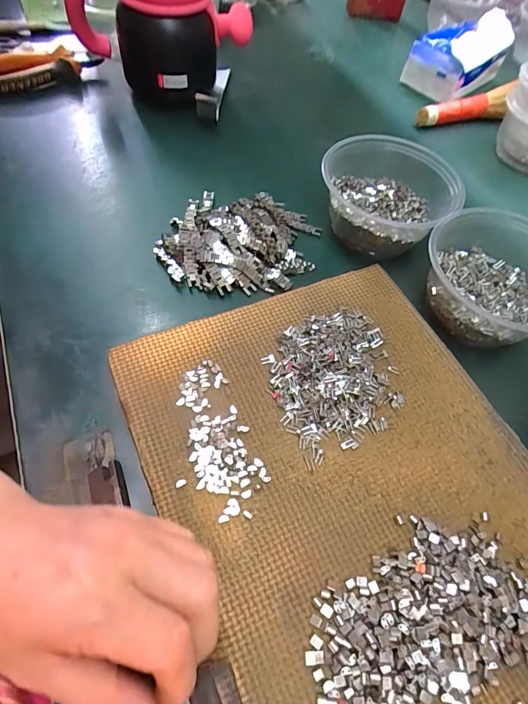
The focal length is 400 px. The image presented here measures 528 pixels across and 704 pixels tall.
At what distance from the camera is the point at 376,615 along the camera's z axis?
23.5cm

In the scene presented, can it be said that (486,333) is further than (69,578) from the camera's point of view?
Yes

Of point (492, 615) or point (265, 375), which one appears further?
point (265, 375)

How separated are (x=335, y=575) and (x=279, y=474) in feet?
0.229

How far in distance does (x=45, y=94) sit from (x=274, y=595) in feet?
2.036

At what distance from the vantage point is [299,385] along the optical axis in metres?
0.310

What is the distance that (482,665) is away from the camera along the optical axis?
0.227 m

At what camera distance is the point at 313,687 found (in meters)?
0.218

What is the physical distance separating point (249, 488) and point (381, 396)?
125mm

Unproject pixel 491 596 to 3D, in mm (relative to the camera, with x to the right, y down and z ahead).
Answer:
(136, 146, 240)

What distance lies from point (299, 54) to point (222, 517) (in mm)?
657

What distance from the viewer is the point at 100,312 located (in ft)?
1.127

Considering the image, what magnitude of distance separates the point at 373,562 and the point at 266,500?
77mm

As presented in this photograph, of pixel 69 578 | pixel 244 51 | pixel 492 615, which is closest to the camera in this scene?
pixel 69 578

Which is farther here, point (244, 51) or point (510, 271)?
point (244, 51)

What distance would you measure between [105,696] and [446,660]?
181 mm

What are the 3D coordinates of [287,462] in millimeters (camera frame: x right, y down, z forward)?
(16, 78, 283)

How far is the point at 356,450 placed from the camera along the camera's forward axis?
0.958ft

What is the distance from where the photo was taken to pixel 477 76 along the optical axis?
562mm

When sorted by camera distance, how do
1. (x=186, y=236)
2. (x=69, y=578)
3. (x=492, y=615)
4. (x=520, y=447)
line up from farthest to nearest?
(x=186, y=236), (x=520, y=447), (x=492, y=615), (x=69, y=578)

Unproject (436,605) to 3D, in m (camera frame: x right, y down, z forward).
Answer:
(0.101, 0.148, 0.235)

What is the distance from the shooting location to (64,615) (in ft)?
0.517

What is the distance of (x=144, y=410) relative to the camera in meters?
0.292
